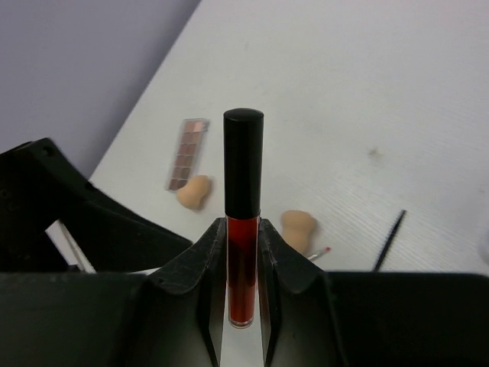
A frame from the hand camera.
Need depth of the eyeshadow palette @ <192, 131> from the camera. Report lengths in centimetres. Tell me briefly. That's 51.2 cm.
